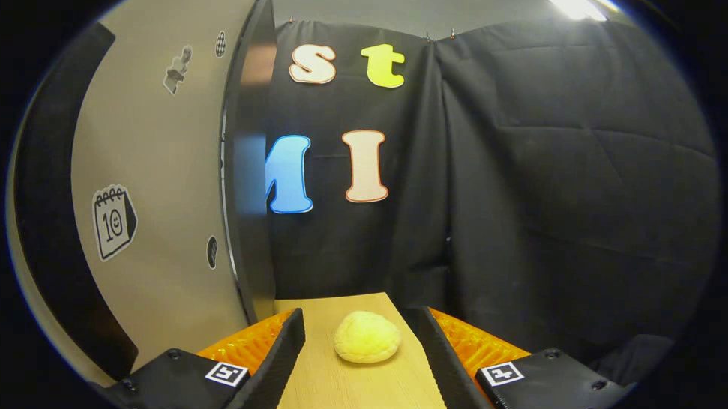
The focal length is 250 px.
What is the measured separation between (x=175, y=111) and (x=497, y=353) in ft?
0.966

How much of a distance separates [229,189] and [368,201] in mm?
565

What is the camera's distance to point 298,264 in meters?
0.765

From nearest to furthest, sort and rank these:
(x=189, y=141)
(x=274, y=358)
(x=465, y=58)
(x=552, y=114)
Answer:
(x=274, y=358)
(x=189, y=141)
(x=552, y=114)
(x=465, y=58)

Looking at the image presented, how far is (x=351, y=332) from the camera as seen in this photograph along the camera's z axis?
17.61 inches

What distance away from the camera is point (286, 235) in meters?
0.745

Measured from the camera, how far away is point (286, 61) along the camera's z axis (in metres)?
0.695

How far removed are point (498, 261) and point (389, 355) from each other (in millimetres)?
507

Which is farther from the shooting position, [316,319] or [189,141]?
[316,319]

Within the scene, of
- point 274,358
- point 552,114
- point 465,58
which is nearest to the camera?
point 274,358

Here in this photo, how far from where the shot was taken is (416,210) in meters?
0.839

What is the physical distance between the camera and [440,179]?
32.56 inches

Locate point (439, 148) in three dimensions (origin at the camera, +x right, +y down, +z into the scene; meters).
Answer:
(0.277, -0.234, 0.825)

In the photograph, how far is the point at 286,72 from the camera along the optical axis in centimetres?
69.9

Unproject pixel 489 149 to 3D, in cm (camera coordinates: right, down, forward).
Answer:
(43.2, -21.9, 72.2)

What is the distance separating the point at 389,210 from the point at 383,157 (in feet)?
0.687

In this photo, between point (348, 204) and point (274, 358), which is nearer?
point (274, 358)

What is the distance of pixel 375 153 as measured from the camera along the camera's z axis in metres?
0.807

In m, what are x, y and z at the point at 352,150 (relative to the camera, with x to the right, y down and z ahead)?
(-0.038, -0.206, 0.788)

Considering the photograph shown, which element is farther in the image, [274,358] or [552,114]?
[552,114]

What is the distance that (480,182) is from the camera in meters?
0.749

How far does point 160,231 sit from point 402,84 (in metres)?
0.941

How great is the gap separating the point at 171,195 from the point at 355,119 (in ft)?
2.372
